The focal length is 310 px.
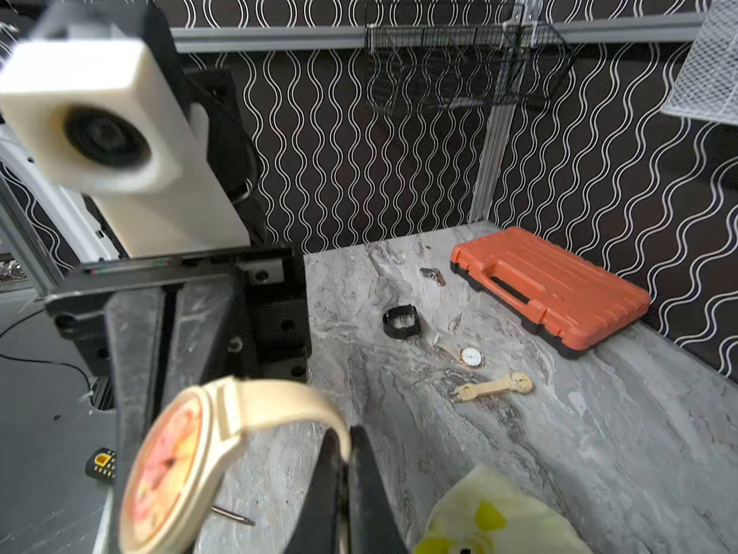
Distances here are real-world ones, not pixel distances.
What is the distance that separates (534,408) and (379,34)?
2.067ft

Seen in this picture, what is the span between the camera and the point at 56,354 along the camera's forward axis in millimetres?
450

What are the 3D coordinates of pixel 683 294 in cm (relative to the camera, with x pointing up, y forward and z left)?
(-2.6, 54.4, -50.7)

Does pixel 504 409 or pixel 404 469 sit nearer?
pixel 404 469

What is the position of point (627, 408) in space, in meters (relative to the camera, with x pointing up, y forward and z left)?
(-0.162, 0.442, -0.340)

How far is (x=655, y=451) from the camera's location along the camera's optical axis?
40.0 cm

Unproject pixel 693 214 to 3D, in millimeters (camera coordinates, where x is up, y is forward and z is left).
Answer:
(89, 514, -494)

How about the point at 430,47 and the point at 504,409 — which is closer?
the point at 504,409

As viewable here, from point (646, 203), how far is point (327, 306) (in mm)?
576

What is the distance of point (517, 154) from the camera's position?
2.584 feet

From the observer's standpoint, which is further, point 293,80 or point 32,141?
point 293,80

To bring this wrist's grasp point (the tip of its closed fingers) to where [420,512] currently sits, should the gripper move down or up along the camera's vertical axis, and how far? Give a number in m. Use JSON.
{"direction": "down", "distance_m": 0.181}

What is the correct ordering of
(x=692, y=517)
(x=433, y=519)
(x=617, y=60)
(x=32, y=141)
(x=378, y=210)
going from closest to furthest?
(x=32, y=141), (x=433, y=519), (x=692, y=517), (x=617, y=60), (x=378, y=210)

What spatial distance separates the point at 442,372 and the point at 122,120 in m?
0.46

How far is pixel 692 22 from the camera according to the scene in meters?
0.44

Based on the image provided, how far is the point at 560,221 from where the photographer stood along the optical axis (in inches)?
28.23

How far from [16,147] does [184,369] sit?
369 mm

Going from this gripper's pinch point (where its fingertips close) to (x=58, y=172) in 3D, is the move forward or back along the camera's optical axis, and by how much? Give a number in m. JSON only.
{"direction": "back", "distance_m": 0.020}

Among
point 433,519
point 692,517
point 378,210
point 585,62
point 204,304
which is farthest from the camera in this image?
point 378,210

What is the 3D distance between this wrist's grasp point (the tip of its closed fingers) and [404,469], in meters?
0.31

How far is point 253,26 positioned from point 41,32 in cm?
56.9

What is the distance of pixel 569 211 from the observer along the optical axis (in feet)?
2.27

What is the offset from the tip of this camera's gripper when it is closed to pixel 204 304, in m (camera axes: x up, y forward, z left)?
(0.039, 0.014, 0.054)

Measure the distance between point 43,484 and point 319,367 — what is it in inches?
13.07

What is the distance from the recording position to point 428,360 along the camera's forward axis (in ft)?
1.60

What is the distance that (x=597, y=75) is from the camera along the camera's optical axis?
59.2cm

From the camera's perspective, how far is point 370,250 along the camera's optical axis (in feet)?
2.41
